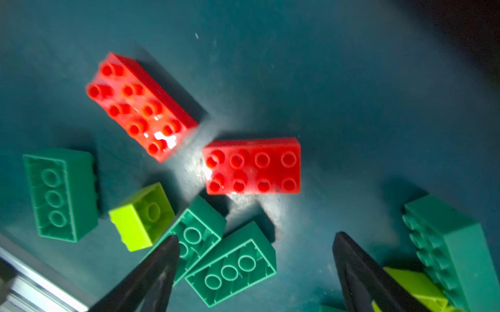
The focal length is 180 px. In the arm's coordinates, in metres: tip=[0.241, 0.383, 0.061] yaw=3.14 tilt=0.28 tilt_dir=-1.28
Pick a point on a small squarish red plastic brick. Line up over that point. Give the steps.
Small squarish red plastic brick: at (124, 89)
Spot straight below the gripper: (260, 206)
Gap right in the picture ≈ -0.082 m
Gap up in the picture ≈ 0.082 m
Picture right, in the arm's axes = (cos(yaw), sin(yaw)) = (cos(3.14), sin(3.14)) = (-1.000, 0.002)
Picture up, in the arm's axes = (-sin(yaw), cos(yaw)) = (-0.002, -1.000)
Move = gap right * picture right + gap up * picture up = -0.082 * (-1.000, 0.002) + 0.082 * (-0.002, -1.000) = (0.082, -0.082) m
New position = tip + move = (0.241, 0.383) + (0.082, -0.082) = (0.323, 0.301) m
Distance to move = sqrt(0.082^2 + (-0.082)^2) = 0.116 m
Lined up before moving (within 0.02 m)? 0.116 >= 0.02, so no
